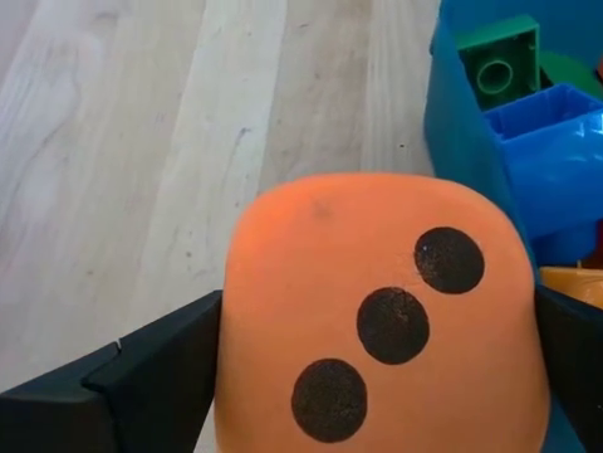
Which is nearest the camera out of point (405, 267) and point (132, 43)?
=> Point (405, 267).
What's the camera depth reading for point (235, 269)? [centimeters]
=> 9.6 centimeters.
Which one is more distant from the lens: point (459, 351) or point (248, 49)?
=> Point (248, 49).
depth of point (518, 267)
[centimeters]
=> 9.1 centimeters.
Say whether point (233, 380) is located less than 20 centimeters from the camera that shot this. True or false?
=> True.
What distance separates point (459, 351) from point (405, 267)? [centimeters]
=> 2.2 centimeters.
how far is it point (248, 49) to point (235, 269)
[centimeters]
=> 11.8 centimeters.
